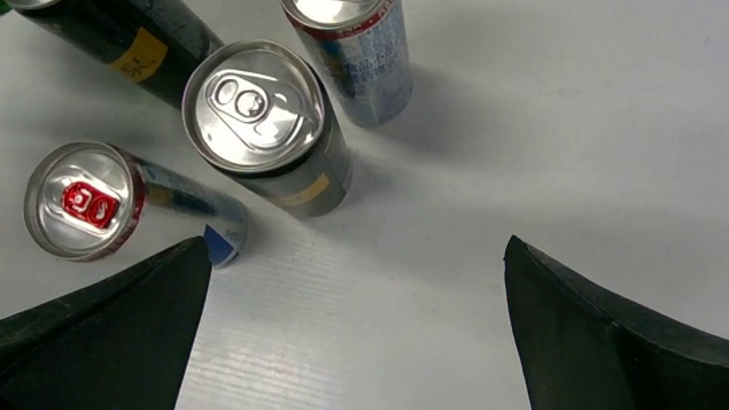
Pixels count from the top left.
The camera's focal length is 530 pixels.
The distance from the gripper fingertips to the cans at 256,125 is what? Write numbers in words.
Eight centimetres.
